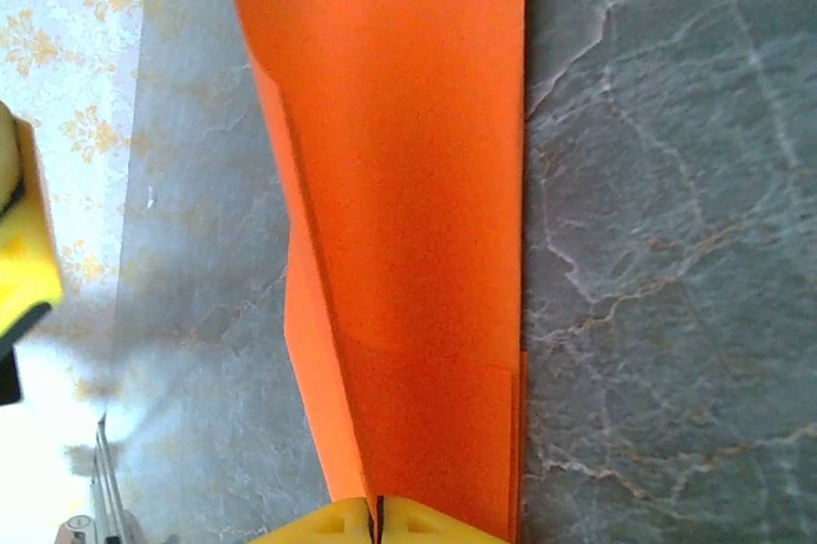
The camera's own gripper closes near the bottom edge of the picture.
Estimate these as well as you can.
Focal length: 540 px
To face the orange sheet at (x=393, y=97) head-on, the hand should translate 2 mm right and 67 mm up.
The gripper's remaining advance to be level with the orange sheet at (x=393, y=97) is 40 mm.
